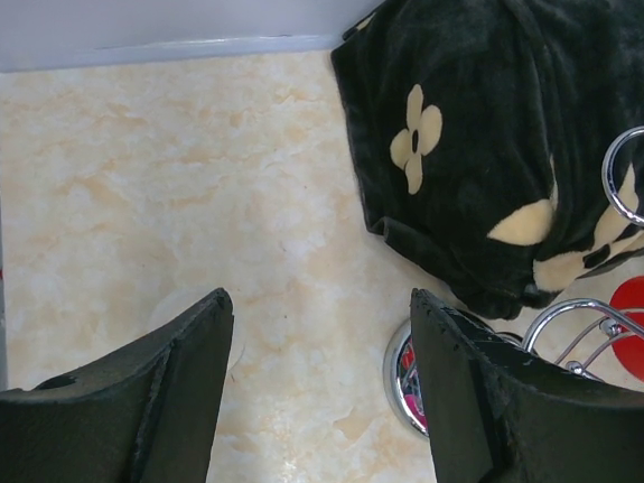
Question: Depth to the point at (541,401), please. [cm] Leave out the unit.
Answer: 6.0

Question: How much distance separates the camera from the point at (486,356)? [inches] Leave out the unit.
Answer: 3.5

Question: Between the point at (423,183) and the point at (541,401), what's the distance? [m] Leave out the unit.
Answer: 0.421

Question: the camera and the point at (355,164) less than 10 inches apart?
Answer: nope

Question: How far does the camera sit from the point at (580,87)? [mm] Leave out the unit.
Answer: 385

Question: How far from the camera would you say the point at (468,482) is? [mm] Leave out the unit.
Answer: 90

